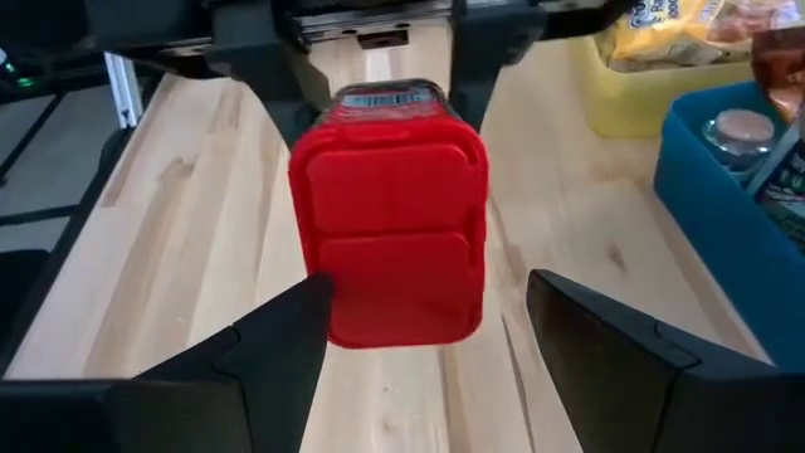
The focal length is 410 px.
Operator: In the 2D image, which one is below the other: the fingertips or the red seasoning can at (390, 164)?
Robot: The fingertips appear below the red seasoning can at (390, 164) in the 2D image.
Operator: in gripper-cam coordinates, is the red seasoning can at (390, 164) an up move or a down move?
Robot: Shift up.
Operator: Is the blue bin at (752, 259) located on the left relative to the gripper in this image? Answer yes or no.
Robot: No.
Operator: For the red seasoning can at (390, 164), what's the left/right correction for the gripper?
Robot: 0.5 in left, more or less.
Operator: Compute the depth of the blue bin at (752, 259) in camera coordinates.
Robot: Its depth is about 8.6 in.
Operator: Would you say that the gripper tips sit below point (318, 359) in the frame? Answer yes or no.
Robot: No.
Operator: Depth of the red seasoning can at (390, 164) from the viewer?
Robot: It's 3.9 in away.
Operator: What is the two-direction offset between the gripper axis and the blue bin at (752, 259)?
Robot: Move the gripper 7.1 in right and 1.5 in down.
